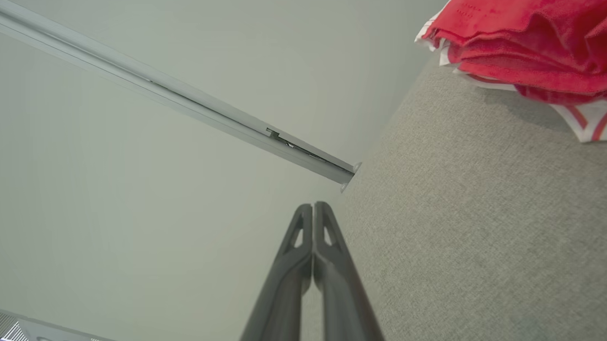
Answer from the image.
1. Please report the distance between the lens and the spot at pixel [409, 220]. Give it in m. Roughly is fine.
0.26 m
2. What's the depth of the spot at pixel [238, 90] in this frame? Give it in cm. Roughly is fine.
69 cm
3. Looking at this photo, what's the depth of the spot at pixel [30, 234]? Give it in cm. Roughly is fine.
82 cm
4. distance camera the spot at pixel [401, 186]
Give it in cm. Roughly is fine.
30 cm
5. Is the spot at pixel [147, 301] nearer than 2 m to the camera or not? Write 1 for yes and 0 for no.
1
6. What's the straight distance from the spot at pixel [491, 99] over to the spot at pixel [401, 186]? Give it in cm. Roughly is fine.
12 cm
